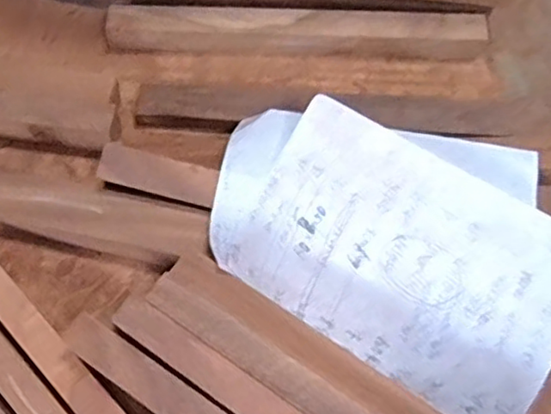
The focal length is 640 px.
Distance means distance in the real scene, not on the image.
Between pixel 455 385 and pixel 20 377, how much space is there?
0.38 m

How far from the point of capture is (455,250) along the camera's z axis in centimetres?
61.0

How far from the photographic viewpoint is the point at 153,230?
597 mm

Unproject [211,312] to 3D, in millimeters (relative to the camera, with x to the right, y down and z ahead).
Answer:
(-56, 88, 531)

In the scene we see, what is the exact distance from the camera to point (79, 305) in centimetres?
60.6

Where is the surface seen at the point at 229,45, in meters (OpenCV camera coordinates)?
(-0.057, -0.186, 0.726)

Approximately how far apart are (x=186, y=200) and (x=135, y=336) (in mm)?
143

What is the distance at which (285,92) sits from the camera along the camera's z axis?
27.88 inches

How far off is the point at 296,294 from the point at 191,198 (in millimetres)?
132

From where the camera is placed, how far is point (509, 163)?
2.148 ft

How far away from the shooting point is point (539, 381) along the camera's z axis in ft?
1.95

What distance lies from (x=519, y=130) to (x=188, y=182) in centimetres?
122.9

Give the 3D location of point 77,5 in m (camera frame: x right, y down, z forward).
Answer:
(-0.243, -0.245, 0.745)

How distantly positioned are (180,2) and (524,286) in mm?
479

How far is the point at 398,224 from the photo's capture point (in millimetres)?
610

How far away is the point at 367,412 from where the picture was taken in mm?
507

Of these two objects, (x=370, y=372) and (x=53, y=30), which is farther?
(x=53, y=30)

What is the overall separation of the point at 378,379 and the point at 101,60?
0.46 m

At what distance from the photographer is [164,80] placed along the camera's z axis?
0.72 meters
